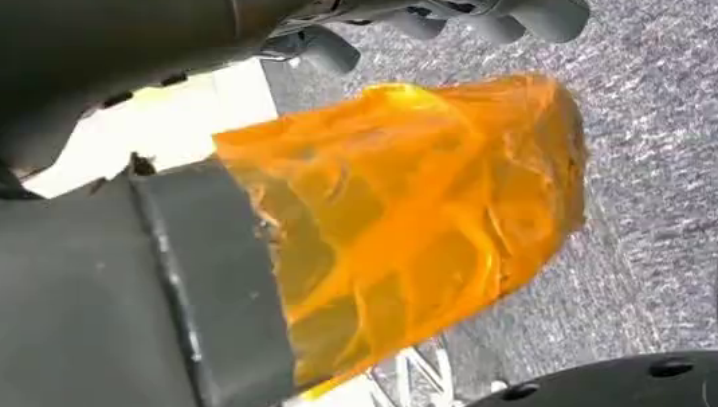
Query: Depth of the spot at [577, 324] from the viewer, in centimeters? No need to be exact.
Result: I'd say 79 centimeters.
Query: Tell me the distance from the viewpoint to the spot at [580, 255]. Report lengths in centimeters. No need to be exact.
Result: Looks like 76 centimeters.
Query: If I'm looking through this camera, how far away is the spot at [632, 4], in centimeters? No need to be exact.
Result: Maybe 60 centimeters.
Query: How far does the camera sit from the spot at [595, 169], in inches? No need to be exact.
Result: Maybe 28 inches.
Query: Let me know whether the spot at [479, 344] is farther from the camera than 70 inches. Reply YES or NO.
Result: NO
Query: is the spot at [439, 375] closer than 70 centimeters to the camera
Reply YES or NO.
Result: NO
